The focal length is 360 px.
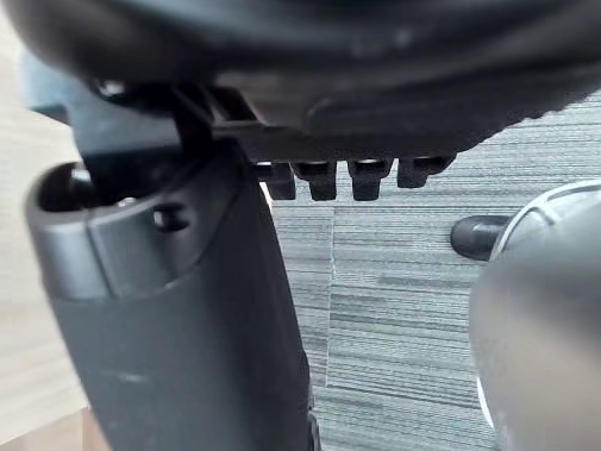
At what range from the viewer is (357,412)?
58.7cm

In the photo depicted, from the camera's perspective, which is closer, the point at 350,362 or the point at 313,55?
the point at 313,55

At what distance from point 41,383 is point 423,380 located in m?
0.503

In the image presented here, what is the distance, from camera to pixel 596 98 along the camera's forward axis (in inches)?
19.80

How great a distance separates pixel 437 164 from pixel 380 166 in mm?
17

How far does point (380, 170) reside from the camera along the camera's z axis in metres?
0.115

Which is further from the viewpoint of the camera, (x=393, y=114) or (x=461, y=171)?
(x=461, y=171)

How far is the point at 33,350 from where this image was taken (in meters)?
0.254

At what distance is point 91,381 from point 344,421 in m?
0.633

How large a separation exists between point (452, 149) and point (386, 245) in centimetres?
52.0

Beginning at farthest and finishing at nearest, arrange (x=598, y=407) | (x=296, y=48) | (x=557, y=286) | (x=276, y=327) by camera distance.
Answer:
(x=557, y=286), (x=598, y=407), (x=276, y=327), (x=296, y=48)

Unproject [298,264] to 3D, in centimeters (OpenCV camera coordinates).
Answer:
(-0.4, 7.0, 63.3)

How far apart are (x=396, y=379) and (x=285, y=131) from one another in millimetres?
595

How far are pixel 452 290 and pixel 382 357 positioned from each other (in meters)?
0.159

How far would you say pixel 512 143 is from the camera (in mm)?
537

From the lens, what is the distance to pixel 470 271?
0.540m

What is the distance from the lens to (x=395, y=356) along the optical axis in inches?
22.49

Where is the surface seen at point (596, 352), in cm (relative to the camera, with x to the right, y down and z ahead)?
(9.3, 4.0, 10.5)

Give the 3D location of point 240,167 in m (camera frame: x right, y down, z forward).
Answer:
(-0.010, -0.010, 0.064)

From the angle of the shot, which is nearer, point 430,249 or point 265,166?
point 265,166

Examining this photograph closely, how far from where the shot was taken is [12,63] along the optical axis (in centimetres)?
23.9

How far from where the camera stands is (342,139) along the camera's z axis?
6.9 centimetres

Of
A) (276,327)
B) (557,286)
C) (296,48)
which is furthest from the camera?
(557,286)
